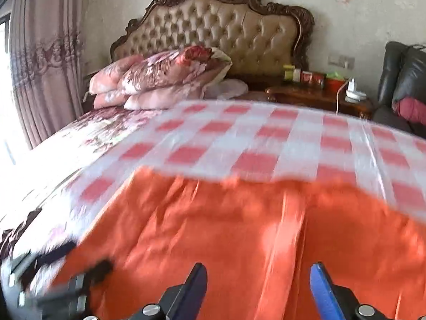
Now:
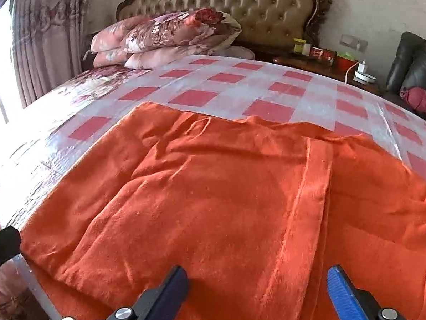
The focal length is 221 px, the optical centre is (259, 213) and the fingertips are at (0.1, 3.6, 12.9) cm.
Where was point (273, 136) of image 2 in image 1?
[253, 196]
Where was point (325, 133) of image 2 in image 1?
[303, 185]
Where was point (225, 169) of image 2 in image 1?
[214, 233]
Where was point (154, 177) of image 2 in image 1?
[156, 244]
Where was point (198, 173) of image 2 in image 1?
[192, 238]
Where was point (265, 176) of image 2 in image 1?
[246, 236]
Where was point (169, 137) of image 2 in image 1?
[165, 203]
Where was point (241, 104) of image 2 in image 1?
[229, 157]
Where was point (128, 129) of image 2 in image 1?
[129, 196]
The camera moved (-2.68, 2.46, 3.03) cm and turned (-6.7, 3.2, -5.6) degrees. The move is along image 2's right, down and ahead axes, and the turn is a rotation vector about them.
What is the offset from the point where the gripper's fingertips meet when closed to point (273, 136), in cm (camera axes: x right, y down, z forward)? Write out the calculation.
Same point in image 1: (253, 196)
Lens distortion: too large to triangulate
Depth by eye ≈ 18.3 cm
Right of the camera ≈ 1.2 cm
Down from the camera ≈ -6.6 cm
From the fingertips = (right, down, depth) - fingertips = (1.2, -6.6, 18.3) - (0.1, 3.6, 12.9) = (1.1, -10.2, 5.4) cm
Between the fingers? no
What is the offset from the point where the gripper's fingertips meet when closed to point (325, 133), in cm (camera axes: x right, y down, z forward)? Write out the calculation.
Same point in image 1: (303, 185)
Lens distortion: too large to triangulate
Depth by eye ≈ 21.1 cm
Right of the camera ≈ 6.9 cm
Down from the camera ≈ -8.2 cm
From the fingertips = (right, down, depth) - fingertips = (6.9, -8.2, 21.1) - (0.1, 3.6, 12.9) = (6.8, -11.8, 8.2) cm
Between the fingers? no
